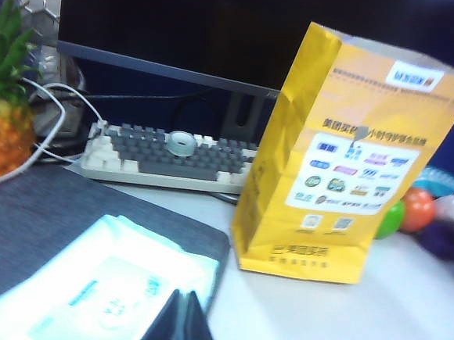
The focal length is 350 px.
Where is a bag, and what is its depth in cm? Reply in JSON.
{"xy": [365, 109], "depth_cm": 31.4}
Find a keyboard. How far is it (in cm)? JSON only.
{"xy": [131, 154], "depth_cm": 52.1}
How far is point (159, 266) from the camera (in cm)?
29.2
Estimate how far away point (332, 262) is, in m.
0.429
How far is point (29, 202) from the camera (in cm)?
38.6
